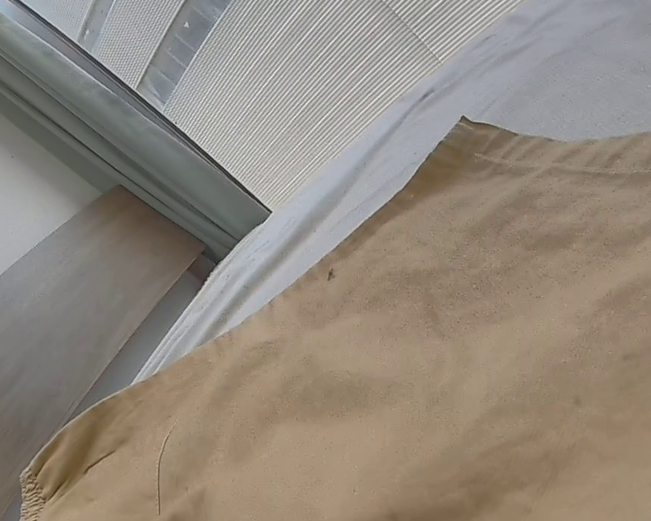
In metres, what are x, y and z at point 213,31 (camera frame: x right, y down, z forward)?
(-0.317, -0.688, 1.085)

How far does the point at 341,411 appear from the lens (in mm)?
128

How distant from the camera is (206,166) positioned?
1.203 meters

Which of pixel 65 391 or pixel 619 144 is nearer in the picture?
pixel 619 144

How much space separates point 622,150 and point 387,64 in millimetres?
1015

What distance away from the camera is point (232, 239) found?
4.271 ft

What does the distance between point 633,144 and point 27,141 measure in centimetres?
161.8

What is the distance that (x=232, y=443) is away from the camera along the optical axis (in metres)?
0.156

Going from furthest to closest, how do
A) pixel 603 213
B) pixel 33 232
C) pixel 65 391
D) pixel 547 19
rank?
1. pixel 33 232
2. pixel 65 391
3. pixel 547 19
4. pixel 603 213

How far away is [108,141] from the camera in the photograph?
115.3cm

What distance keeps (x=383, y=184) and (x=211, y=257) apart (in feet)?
3.607

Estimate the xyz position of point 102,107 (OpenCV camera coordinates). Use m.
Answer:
(-0.670, -0.499, 1.094)

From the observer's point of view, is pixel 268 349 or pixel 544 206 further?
pixel 268 349

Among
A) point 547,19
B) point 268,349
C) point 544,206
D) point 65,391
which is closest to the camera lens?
point 544,206

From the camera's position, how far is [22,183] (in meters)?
1.084

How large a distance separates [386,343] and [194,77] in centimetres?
127.4

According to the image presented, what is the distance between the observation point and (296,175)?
1.259 meters

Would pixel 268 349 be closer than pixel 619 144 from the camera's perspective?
No

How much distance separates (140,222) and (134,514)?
1.228 meters

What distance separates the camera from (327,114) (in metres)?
1.140

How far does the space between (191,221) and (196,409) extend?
115.7cm

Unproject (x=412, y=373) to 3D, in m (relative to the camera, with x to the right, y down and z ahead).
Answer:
(0.028, 0.035, 0.119)

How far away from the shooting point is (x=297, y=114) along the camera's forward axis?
1.161 m
